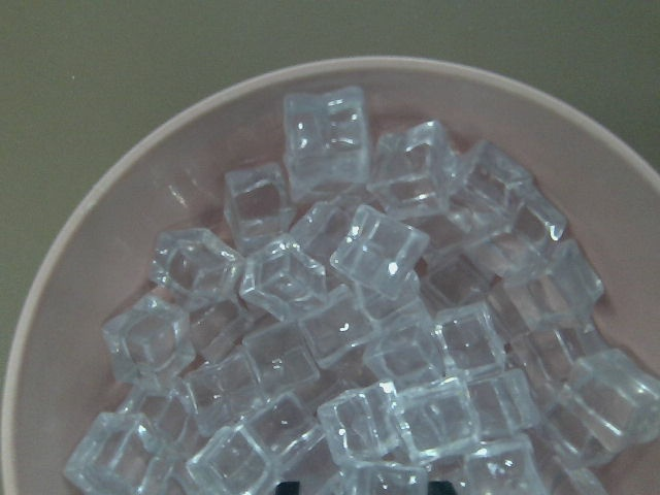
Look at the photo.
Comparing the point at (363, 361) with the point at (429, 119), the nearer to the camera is the point at (429, 119).
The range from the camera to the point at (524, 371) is 17.5 cm.
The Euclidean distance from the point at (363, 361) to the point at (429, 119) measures 8.7 cm.
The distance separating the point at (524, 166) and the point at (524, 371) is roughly 7.5 cm.
